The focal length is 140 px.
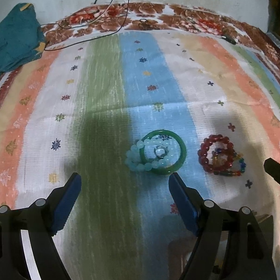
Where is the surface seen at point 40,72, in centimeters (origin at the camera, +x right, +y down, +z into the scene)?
(-30.1, -21.0, 32.3)

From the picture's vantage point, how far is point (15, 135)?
222mm

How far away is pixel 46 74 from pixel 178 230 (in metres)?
0.478

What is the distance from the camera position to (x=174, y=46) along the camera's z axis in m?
0.377

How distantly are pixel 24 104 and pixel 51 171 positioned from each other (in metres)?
0.220

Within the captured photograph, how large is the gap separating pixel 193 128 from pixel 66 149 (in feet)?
0.721

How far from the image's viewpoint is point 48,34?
0.448m

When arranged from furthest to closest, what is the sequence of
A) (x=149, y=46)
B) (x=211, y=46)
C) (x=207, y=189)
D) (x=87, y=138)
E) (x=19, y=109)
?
(x=211, y=46) > (x=149, y=46) > (x=19, y=109) > (x=87, y=138) > (x=207, y=189)

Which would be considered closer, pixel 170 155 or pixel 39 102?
pixel 170 155

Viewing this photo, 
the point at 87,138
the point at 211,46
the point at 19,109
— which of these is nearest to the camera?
the point at 87,138

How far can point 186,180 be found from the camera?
0.653 ft

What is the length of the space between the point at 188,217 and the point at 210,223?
0.018m

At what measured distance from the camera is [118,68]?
0.315 metres

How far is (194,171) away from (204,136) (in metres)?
0.066

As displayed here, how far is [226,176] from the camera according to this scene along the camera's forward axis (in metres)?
0.199

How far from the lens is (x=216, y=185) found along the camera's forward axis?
0.193m

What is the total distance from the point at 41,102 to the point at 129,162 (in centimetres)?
24.9

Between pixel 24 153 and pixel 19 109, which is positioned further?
pixel 19 109

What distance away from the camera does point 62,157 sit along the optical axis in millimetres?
205

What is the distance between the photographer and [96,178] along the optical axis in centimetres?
19.3

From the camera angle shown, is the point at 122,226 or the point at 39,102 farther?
the point at 39,102

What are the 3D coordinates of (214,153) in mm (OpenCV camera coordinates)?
(126, 23, 216)

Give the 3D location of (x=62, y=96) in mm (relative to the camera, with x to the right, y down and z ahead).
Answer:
(-170, -97, 270)
